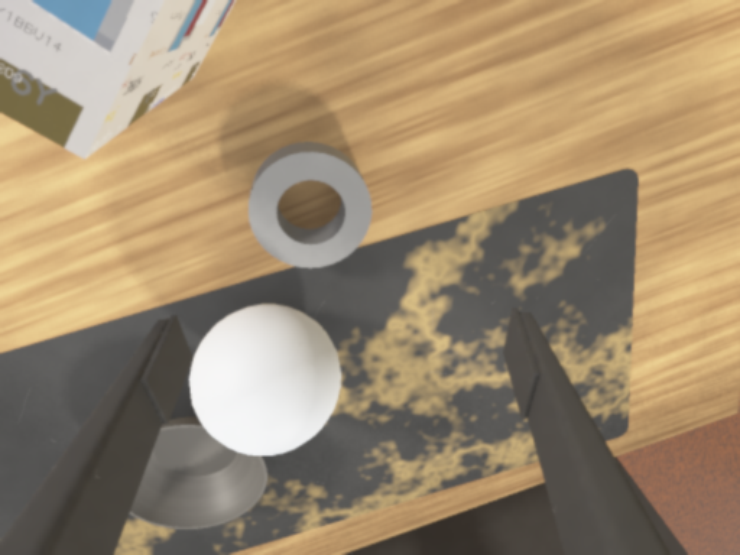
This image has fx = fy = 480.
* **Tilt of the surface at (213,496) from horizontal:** 50 degrees
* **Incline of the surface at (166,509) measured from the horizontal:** 57 degrees
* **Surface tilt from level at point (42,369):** 0 degrees
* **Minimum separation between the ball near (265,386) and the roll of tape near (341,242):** 2.2cm
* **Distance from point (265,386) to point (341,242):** 7.6cm
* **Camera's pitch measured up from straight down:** 30 degrees
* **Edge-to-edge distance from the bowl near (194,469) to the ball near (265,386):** 1.1cm
